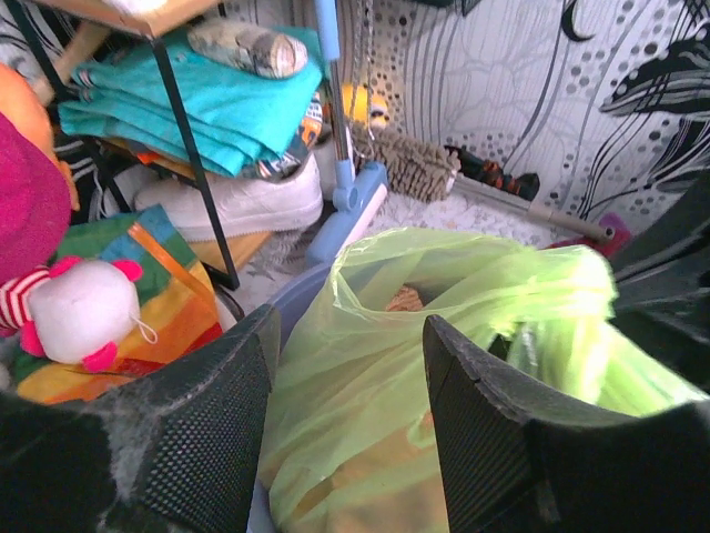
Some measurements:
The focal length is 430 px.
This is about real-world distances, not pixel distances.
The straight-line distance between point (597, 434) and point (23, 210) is 527 millimetres.
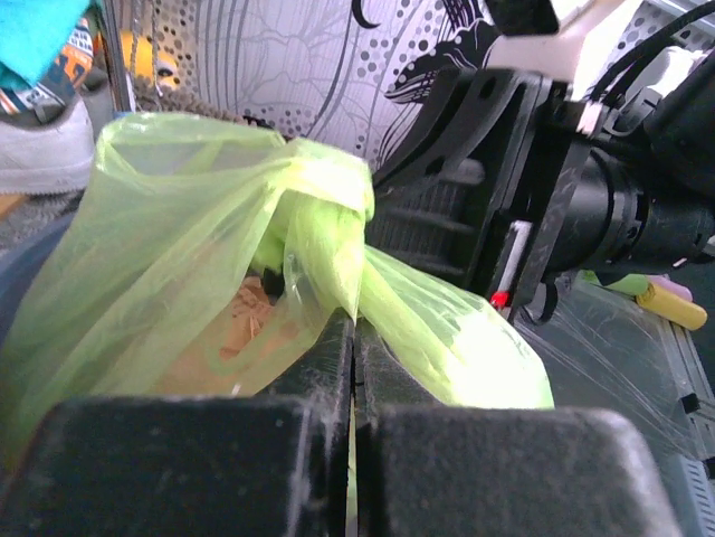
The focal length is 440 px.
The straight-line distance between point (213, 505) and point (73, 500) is 10 millimetres.
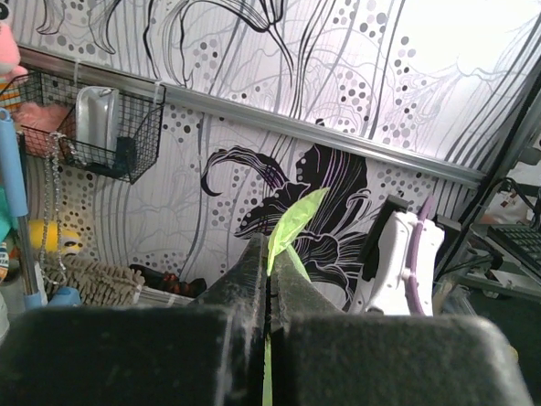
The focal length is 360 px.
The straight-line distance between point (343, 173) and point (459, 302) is 687 millimetres.
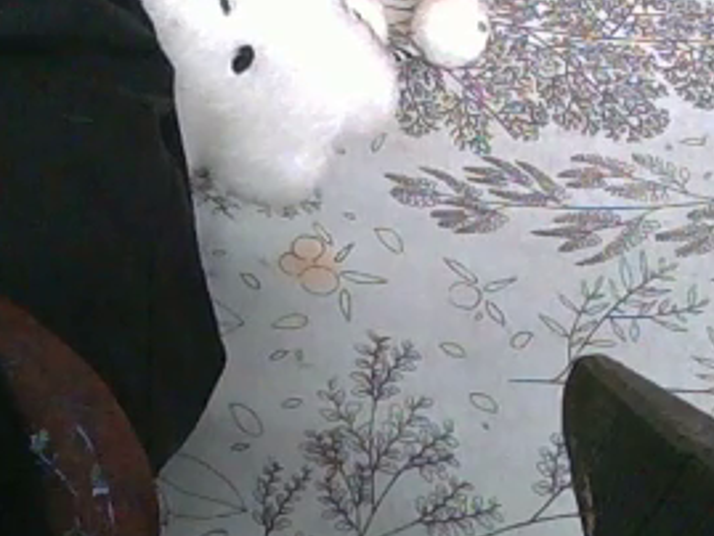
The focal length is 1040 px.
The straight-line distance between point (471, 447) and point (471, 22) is 133 millimetres.
